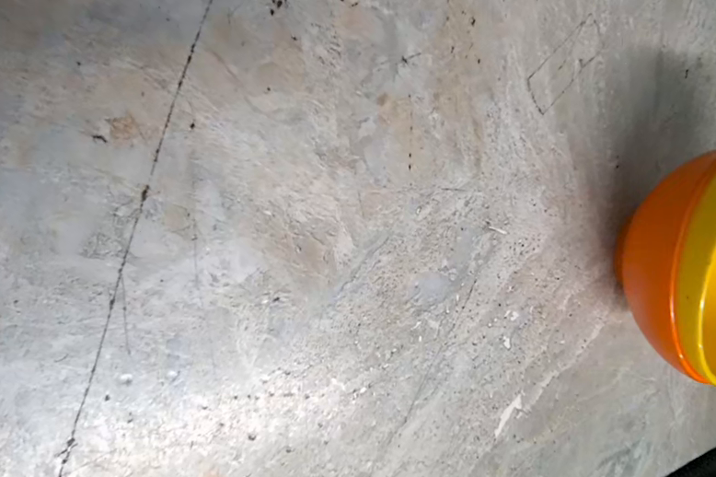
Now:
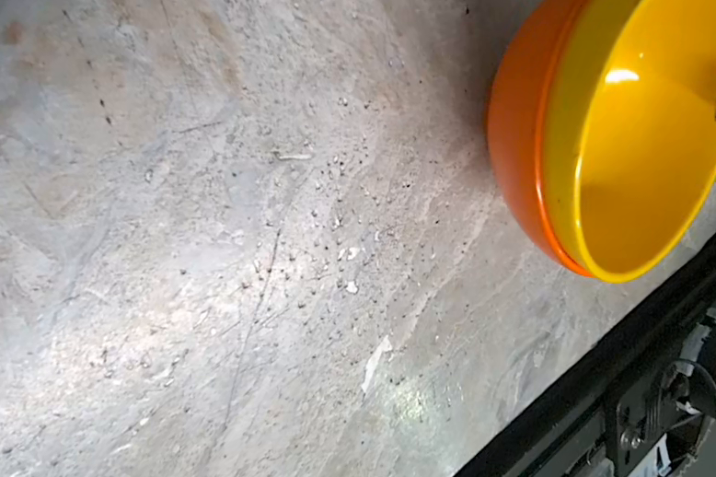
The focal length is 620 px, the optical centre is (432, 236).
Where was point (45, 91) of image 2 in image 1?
[386, 138]
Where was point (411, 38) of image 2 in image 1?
[581, 173]
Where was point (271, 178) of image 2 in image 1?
[481, 239]
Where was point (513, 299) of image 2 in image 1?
[609, 405]
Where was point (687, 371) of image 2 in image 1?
out of view
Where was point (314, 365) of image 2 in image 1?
[470, 396]
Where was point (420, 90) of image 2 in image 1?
[578, 211]
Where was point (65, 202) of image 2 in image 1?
[373, 210]
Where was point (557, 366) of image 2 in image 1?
out of view
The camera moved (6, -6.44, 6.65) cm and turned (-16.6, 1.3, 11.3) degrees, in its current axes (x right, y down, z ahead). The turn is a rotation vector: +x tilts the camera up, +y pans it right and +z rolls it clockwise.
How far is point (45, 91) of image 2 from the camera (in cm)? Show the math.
In image 1: (386, 138)
Lens distortion: small, but non-square pixels can throw off triangulation
Depth by eye ~ 15.5 cm
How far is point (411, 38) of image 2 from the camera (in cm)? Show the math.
In image 1: (581, 173)
Lens distortion: small, but non-square pixels can throw off triangulation
Depth by eye ~ 22.6 cm
